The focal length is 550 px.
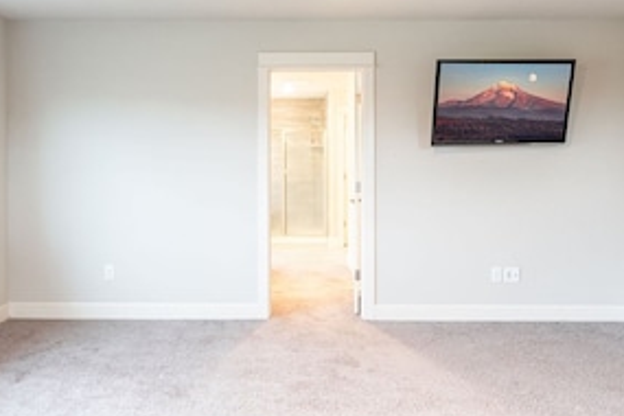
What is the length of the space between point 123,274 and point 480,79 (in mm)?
3180

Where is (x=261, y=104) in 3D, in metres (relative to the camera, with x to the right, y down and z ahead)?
(-0.42, -0.84, 4.31)

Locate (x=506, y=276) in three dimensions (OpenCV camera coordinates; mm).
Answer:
(1532, 532, 4545)

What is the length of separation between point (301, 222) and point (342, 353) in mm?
5219

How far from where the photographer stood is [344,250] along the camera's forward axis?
7912mm

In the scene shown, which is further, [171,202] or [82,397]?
[171,202]

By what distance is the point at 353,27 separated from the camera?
434 centimetres

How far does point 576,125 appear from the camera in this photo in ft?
14.8

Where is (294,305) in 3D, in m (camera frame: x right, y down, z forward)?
(-0.18, 0.84, 4.90)

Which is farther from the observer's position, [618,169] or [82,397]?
[618,169]

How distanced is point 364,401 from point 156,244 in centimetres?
218

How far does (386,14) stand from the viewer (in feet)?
13.7

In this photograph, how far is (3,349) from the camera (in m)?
3.58

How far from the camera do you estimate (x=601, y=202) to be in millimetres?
4556

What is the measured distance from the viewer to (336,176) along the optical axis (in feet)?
27.2

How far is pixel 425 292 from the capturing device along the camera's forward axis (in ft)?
14.8

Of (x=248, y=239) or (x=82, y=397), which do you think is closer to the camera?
(x=82, y=397)

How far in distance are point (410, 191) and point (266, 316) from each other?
154cm

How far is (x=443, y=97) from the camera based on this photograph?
4.27 meters

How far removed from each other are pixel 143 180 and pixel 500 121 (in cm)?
284

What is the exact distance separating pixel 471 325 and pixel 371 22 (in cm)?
250
